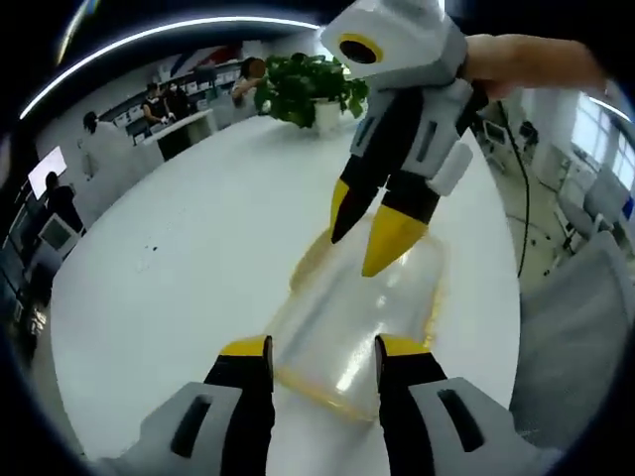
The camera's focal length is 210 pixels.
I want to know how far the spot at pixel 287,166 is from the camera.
0.476 m

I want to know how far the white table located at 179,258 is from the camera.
0.288 m

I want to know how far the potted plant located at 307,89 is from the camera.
0.459 m

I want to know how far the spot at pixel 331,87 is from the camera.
0.499 m

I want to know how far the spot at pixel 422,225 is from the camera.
0.104 m

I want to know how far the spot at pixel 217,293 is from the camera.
0.240 m

